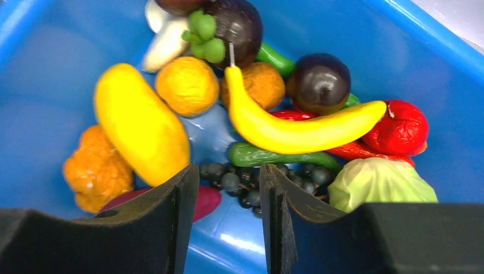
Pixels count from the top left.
If you compare the yellow banana @ (283, 136) and the cabbage, the one nearest the gripper jaws is the yellow banana.
For alignment with the blue bin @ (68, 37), the direction of travel is left.
Along the tool axis, the blue bin sits beyond the tool tip by 82 mm.
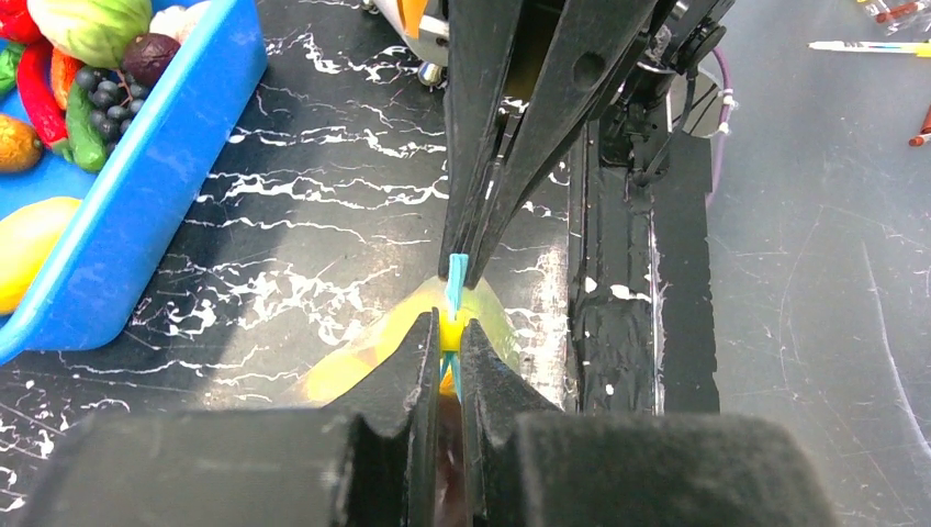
For alignment with the yellow fruit @ (33, 225), the direction of travel is left.
Along the tool axis, the yellow fruit @ (33, 225) sits beyond the tool tip by 184 mm.
